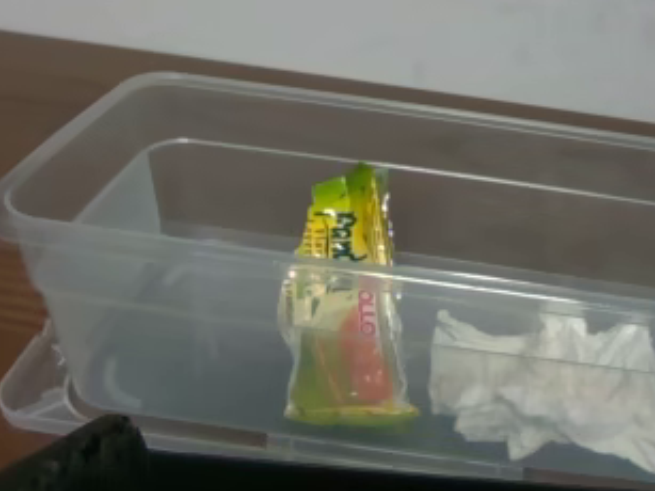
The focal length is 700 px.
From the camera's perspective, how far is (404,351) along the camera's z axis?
0.25 m

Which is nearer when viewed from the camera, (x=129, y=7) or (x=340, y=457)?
(x=340, y=457)

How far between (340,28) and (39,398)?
395 mm

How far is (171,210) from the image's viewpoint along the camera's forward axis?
37.7 centimetres

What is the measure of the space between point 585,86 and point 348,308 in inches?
16.82

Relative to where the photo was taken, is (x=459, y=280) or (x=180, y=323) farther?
(x=180, y=323)

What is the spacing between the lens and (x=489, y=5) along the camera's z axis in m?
0.55

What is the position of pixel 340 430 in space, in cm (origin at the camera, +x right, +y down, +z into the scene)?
(0.7, 7.5, 29.3)

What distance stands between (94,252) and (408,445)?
0.14 meters

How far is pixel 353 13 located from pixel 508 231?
1.003ft

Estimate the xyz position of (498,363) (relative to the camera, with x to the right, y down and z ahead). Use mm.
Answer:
(62, 43, 249)

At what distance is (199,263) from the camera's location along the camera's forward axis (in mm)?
240

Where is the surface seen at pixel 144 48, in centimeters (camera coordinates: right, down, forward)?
(-15.9, -17.6, 64.9)

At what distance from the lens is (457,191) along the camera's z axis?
1.143 feet

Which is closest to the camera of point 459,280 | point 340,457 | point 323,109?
point 459,280

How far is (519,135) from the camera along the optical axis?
0.32m

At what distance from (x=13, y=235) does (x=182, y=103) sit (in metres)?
0.13

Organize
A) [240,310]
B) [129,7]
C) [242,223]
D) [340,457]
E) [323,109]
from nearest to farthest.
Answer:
[240,310]
[340,457]
[323,109]
[242,223]
[129,7]

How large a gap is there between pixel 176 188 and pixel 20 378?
0.11m

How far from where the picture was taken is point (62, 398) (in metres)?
0.32

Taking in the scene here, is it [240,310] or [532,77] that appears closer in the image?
[240,310]

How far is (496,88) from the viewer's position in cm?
59.2

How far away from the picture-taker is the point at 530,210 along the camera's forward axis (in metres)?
0.35
